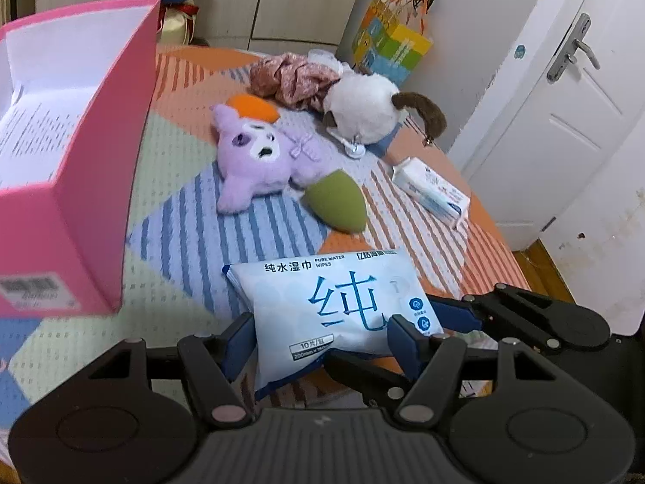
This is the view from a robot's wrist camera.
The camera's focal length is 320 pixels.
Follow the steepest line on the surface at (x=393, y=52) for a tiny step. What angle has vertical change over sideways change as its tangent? 83°.
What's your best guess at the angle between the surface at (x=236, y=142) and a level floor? 18°.
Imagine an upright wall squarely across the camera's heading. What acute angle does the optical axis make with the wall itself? 42°.
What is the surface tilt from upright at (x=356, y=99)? 22°.
